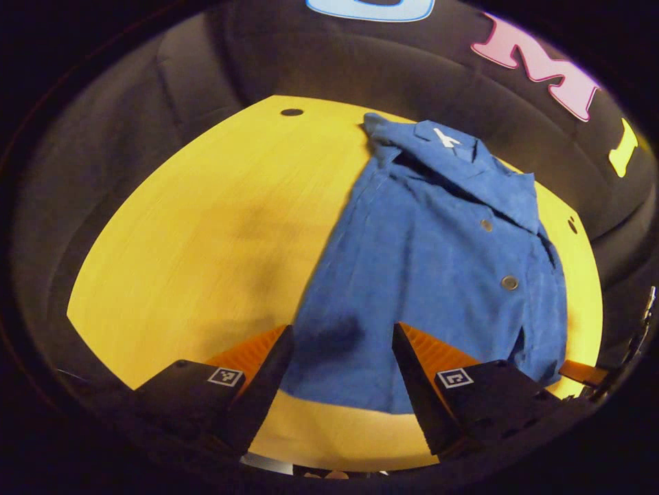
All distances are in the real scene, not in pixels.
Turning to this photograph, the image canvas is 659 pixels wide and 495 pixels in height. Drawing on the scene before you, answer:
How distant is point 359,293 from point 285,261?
0.256 feet

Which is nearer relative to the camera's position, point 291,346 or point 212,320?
point 291,346

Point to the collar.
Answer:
[453,155]

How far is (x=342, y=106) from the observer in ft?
1.43

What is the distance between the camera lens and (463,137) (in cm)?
40.7

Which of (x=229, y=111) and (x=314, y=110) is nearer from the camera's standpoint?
(x=314, y=110)

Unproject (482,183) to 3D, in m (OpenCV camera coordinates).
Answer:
(0.250, -0.123, 0.285)

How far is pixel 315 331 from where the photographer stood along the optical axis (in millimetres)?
169

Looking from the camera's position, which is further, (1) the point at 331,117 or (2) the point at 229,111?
(2) the point at 229,111

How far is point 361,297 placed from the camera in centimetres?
19.1

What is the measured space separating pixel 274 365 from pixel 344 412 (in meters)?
0.10

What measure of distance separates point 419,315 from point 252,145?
364mm

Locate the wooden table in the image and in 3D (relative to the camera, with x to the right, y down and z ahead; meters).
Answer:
(206, 234), at (-0.136, -0.017, 0.215)

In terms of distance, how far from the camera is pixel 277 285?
19.4 cm

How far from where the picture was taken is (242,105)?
0.51 m

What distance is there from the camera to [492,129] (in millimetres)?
359

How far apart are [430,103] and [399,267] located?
0.47m

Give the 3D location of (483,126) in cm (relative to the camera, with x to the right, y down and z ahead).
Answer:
(37.9, -35.4, 36.7)

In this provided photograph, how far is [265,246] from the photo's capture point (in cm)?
21.5

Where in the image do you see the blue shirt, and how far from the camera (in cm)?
[432,275], 20.6 cm
